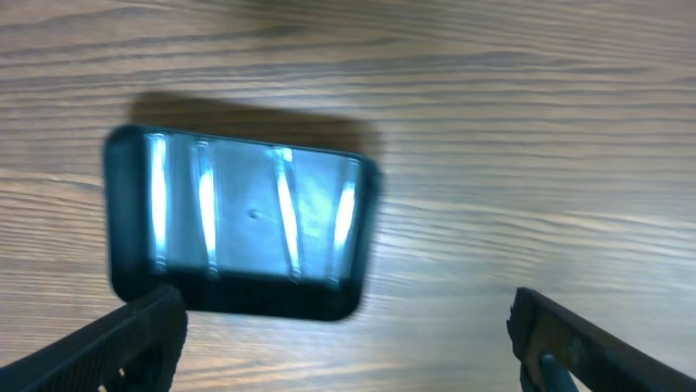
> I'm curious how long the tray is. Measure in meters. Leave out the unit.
0.195
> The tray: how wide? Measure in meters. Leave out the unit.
0.136
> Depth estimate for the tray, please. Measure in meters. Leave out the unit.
0.284
